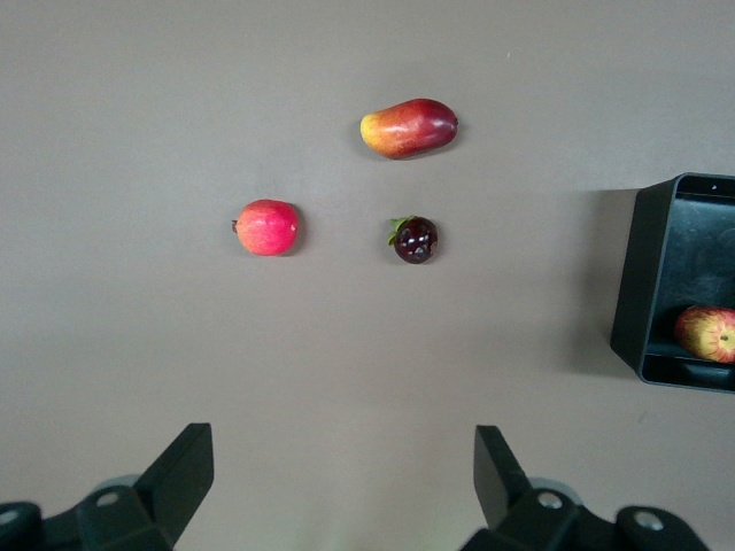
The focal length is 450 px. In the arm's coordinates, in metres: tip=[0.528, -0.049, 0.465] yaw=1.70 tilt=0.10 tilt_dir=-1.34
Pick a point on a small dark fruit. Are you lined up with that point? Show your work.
Small dark fruit: pixel (415, 238)
Going straight down, the gripper lands at: (397, 291)
Error right in the picture ≈ 0.025 m
Error up in the picture ≈ 0.074 m
Picture right, in the arm's axes = (cos(yaw), sin(yaw)) = (cos(1.70), sin(1.70)) = (-0.129, 0.992)
Picture up, in the arm's axes = (-sin(yaw), cos(yaw)) = (-0.992, -0.129)
Move = error right × picture right + error up × picture up = 0.025 × (-0.129, 0.992) + 0.074 × (-0.992, -0.129) = (-0.077, 0.015) m
Target = tip + move = (0.528, -0.049) + (-0.077, 0.015) = (0.451, -0.034) m
Distance to move = √((-0.077)² + 0.015²) = 0.078 m
Lined up (within 0.02 m)? 0.078 ≥ 0.02, so no
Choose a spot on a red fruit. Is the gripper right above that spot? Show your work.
Red fruit: pixel (267, 226)
Going straight down, the gripper lands at: (397, 291)
Error right in the picture ≈ -0.161 m
Error up in the picture ≈ 0.093 m
Picture right, in the arm's axes = (cos(yaw), sin(yaw)) = (cos(1.70), sin(1.70)) = (-0.129, 0.992)
Picture up, in the arm's axes = (-sin(yaw), cos(yaw)) = (-0.992, -0.129)
Move = error right × picture right + error up × picture up = -0.161 × (-0.129, 0.992) + 0.093 × (-0.992, -0.129) = (-0.071, -0.172) m
Target = tip + move = (0.528, -0.049) + (-0.071, -0.172) = (0.457, -0.221) m
Distance to move = √((-0.071)² + (-0.172)²) = 0.186 m
Lined up (within 0.02 m)? 0.186 ≥ 0.02, so no
